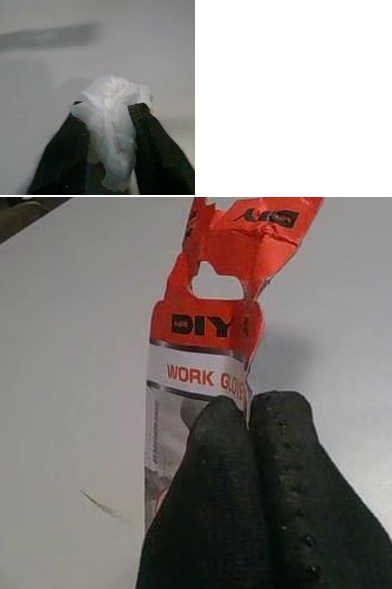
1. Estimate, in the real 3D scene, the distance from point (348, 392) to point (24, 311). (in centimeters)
Roughly 28.4 cm.
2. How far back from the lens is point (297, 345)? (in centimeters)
Roughly 27.3 cm.
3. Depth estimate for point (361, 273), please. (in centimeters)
Roughly 30.5 cm.
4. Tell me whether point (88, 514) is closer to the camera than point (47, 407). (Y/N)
Y.
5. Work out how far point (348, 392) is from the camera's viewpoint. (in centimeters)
Roughly 23.6 cm.
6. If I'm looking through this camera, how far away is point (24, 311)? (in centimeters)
Roughly 41.0 cm.
